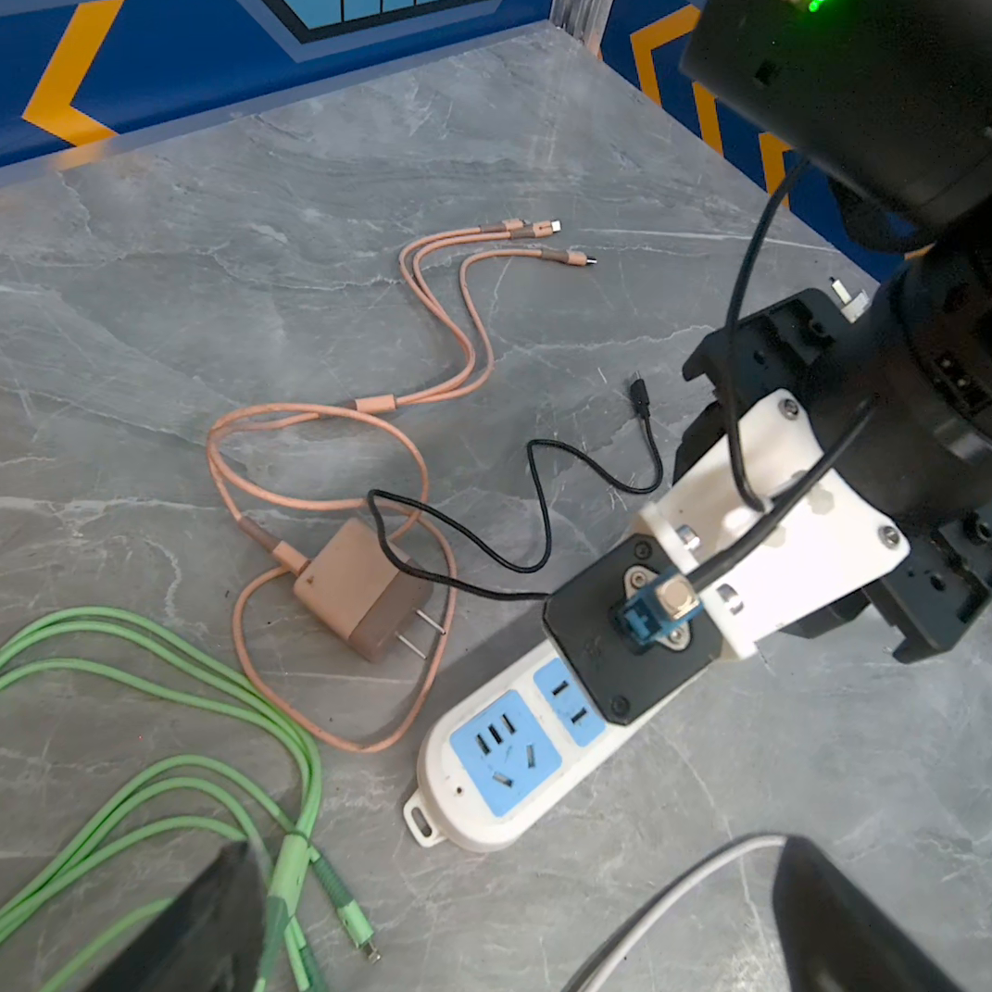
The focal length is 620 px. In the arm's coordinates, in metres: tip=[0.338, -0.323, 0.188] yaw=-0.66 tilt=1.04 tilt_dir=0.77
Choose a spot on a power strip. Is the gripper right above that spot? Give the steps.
Power strip: at (522, 736)
Going straight down, the gripper lands at: (422, 909)
Gap right in the picture ≈ 0.031 m
Gap up in the picture ≈ 0.055 m
Picture right, in the arm's axes = (cos(yaw), sin(yaw)) = (cos(-0.66), sin(-0.66)) = (0.790, -0.613)
Picture up, in the arm's axes = (-sin(yaw), cos(yaw)) = (0.613, 0.790)
Move = gap right * picture right + gap up * picture up = 0.031 * (0.790, -0.613) + 0.055 * (0.613, 0.790) = (0.058, 0.024) m
Goal = tip + move = (0.338, -0.323) + (0.058, 0.024) = (0.396, -0.299) m
Length of the move = sqrt(0.058^2 + 0.024^2) = 0.063 m
Lined up (within 0.02 m)? 0.063 >= 0.02, so no
